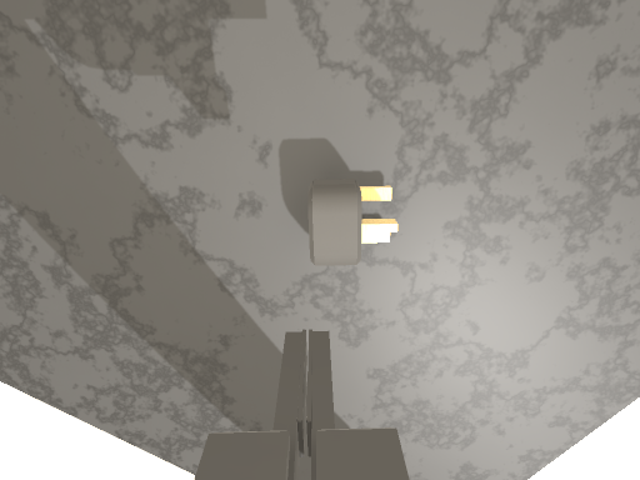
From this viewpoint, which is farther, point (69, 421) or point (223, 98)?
point (69, 421)

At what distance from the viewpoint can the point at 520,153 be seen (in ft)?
0.56

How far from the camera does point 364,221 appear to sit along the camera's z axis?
0.16 metres

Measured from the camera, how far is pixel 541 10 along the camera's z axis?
149 mm

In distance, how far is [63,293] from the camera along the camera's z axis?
0.20 meters

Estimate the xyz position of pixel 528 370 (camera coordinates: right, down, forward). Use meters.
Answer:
(0.128, 0.080, 0.214)

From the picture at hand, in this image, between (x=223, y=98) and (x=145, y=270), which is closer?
(x=223, y=98)

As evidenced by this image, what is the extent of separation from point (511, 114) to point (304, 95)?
0.10m

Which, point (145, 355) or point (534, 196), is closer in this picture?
point (534, 196)

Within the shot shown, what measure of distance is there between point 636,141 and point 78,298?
307mm

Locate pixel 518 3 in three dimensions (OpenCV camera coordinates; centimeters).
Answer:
(8.4, -10.1, 14.8)

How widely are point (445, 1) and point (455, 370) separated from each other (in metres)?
0.20

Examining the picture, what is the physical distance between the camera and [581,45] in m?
0.15

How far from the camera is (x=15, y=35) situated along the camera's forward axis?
0.16m

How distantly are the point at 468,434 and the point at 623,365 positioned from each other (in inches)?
4.05

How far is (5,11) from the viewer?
155 millimetres

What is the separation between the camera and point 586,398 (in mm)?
220
